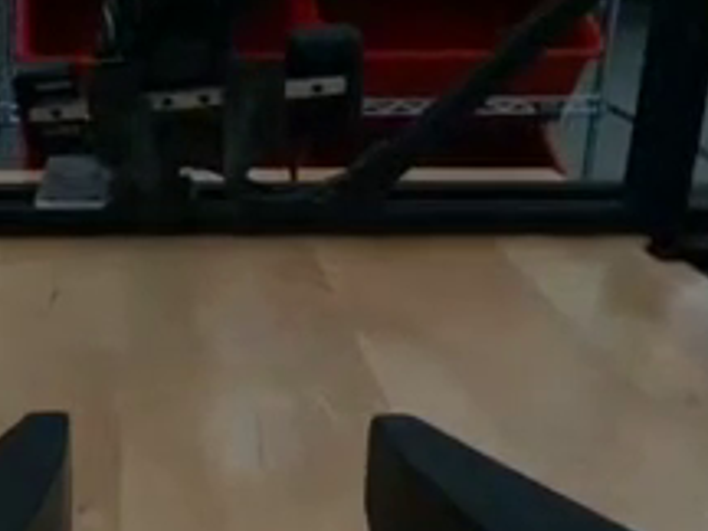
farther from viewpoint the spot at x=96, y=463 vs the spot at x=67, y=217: The spot at x=67, y=217.
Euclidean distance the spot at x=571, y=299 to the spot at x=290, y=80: 228 millimeters.
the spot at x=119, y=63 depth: 551 millimeters.
